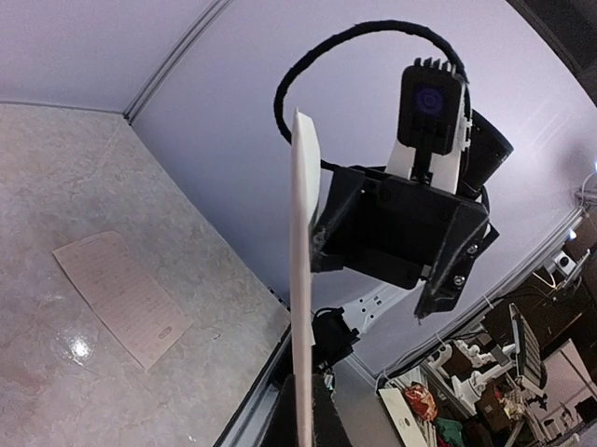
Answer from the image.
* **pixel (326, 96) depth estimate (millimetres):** 725
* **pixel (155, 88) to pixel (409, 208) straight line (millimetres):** 876
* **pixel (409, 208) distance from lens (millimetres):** 195
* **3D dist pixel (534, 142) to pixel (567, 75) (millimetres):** 216
